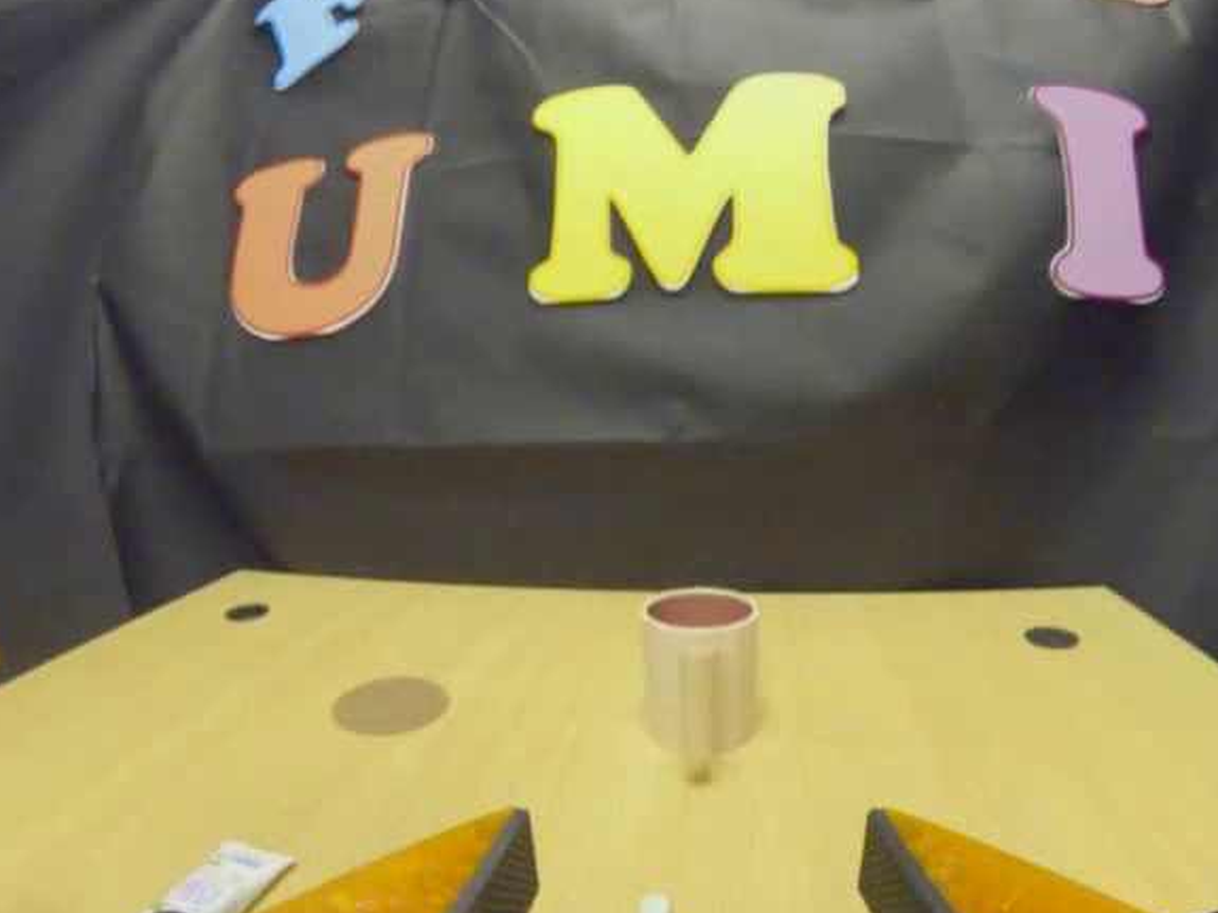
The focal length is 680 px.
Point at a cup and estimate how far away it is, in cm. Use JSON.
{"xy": [689, 651], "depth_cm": 38.7}
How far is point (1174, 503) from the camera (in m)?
0.649
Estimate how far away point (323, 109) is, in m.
0.658
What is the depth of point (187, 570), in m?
0.814
